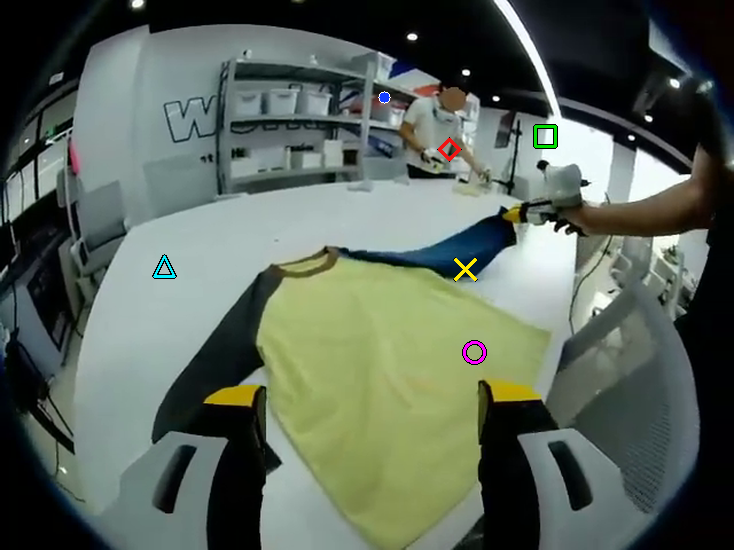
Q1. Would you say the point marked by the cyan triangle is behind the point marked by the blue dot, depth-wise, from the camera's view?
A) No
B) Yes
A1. A

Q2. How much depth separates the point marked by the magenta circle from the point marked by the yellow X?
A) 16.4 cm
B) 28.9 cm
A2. A

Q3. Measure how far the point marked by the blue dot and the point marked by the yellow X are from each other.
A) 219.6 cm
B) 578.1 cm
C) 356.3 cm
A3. C

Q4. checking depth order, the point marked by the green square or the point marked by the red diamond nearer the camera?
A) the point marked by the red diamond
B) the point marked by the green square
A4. A

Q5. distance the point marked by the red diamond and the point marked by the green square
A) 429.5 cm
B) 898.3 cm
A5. A

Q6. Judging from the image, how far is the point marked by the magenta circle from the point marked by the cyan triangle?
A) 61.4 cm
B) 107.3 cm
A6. A

